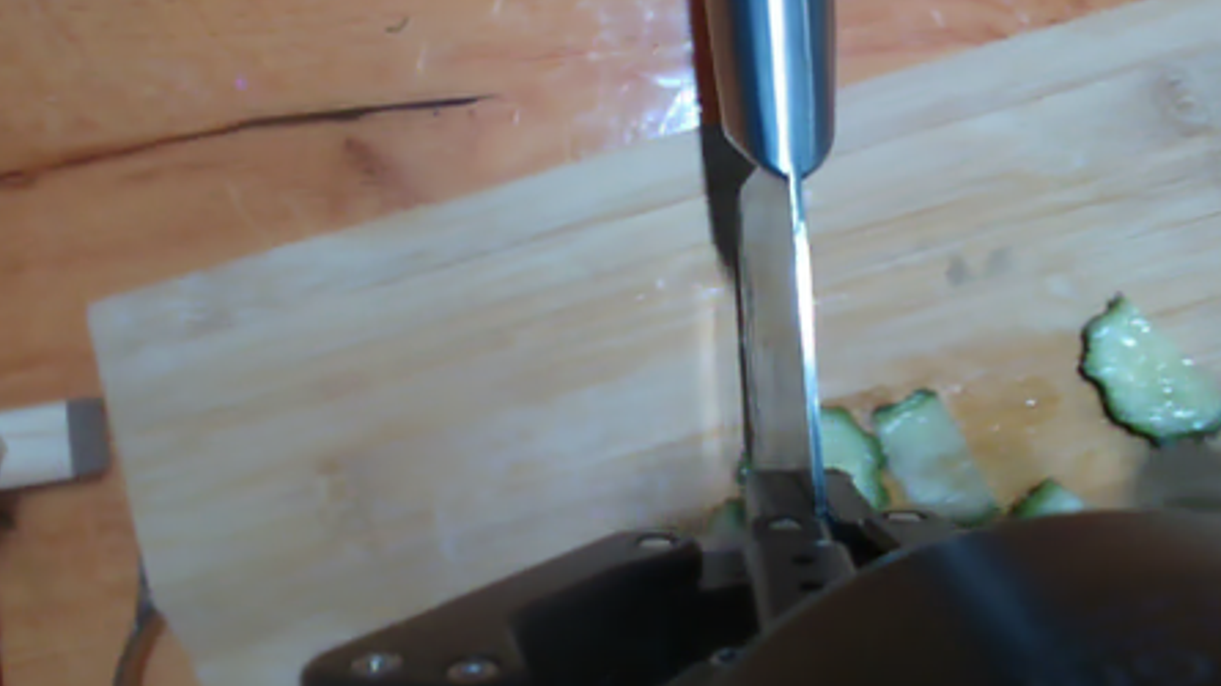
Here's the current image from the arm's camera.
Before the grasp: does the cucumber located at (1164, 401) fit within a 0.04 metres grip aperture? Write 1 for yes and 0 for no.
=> 1
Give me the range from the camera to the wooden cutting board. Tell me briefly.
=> Close to 0.306 metres.
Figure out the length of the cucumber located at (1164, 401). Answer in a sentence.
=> My estimate is 0.034 metres.
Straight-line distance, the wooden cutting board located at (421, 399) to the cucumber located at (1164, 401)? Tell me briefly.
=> Around 0.175 metres.
